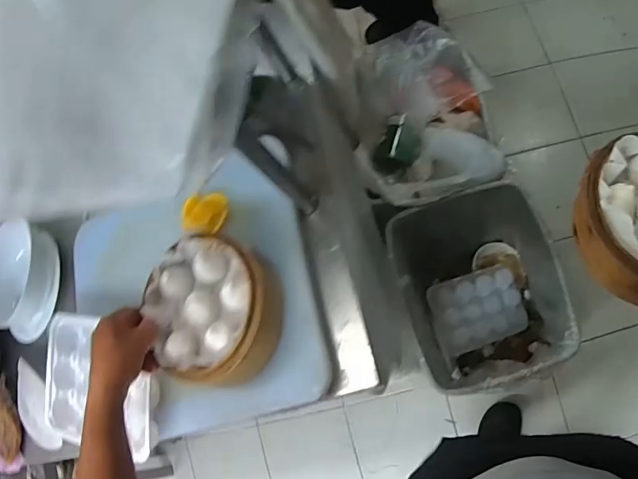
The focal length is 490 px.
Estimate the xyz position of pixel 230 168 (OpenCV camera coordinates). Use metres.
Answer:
(-0.121, -0.093, 0.644)

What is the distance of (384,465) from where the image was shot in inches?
49.37

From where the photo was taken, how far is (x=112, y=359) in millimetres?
454

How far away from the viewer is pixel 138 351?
499 millimetres

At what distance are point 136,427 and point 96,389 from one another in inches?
6.20

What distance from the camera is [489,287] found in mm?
1068

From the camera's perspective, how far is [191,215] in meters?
0.635

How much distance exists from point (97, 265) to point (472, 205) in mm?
699

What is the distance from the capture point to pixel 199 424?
23.00 inches

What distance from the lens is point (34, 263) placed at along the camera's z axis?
2.333 ft

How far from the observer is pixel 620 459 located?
0.665 meters

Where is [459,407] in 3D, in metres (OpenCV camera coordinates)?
(0.365, 0.457, 1.227)

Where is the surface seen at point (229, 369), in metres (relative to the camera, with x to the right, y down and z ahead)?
(-0.100, 0.132, 0.500)

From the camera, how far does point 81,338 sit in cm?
64.7
